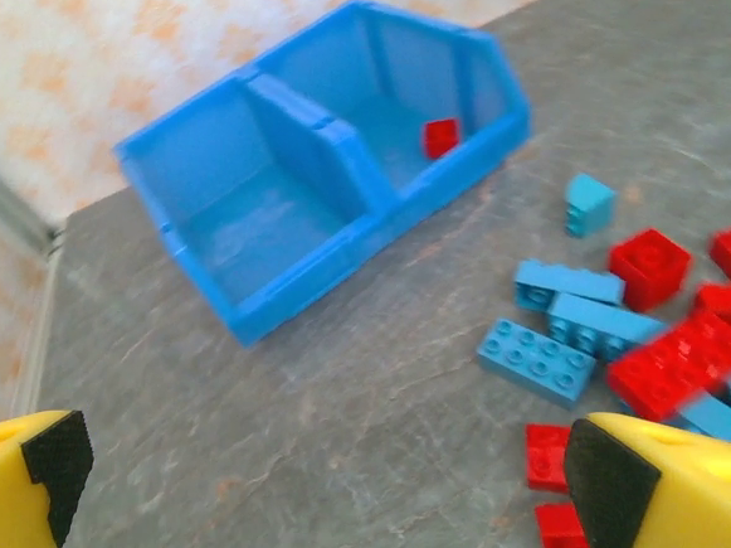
Tell me how far into the scene the light blue brick seen at 589,199 sits, measured from the camera. [cm]
=> 36.2
Estimate how far the light blue brick seen at 589,199 sits to the left or right of the gripper tips. [cm]
=> right 19.1
